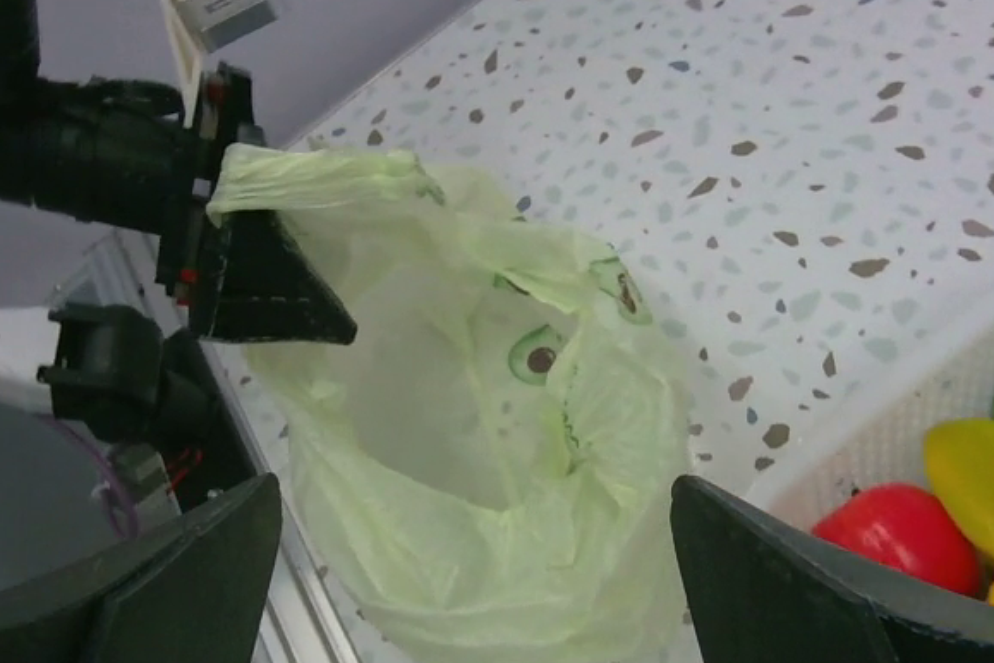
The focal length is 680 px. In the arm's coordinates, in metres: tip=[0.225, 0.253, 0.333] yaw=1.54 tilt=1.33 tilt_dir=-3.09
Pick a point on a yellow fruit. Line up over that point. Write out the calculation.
Yellow fruit: at (974, 478)
Going straight down, the gripper lands at: (619, 624)
Error right in the picture ≈ 0.176 m
Error up in the picture ≈ 0.062 m
Picture right, in the arm's axes = (cos(yaw), sin(yaw)) = (cos(1.54), sin(1.54)) = (0.031, 1.000)
Picture up, in the arm's axes = (-sin(yaw), cos(yaw)) = (-1.000, 0.031)
Move = error right * picture right + error up * picture up = 0.176 * (0.031, 1.000) + 0.062 * (-1.000, 0.031) = (-0.057, 0.178) m
Target = tip + move = (0.225, 0.253) + (-0.057, 0.178) = (0.168, 0.431) m
Length of the move = sqrt((-0.057)^2 + 0.178^2) = 0.187 m
Already lined up (within 0.02 m)? 0.187 >= 0.02, so no
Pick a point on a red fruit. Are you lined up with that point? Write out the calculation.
Red fruit: at (897, 529)
Going straight down, the gripper lands at: (619, 624)
Error right in the picture ≈ 0.137 m
Error up in the picture ≈ 0.040 m
Picture right, in the arm's axes = (cos(yaw), sin(yaw)) = (cos(1.54), sin(1.54)) = (0.031, 1.000)
Picture up, in the arm's axes = (-sin(yaw), cos(yaw)) = (-1.000, 0.031)
Move = error right * picture right + error up * picture up = 0.137 * (0.031, 1.000) + 0.040 * (-1.000, 0.031) = (-0.036, 0.138) m
Target = tip + move = (0.225, 0.253) + (-0.036, 0.138) = (0.189, 0.391) m
Length of the move = sqrt((-0.036)^2 + 0.138^2) = 0.143 m
Lined up (within 0.02 m)? 0.143 >= 0.02, so no
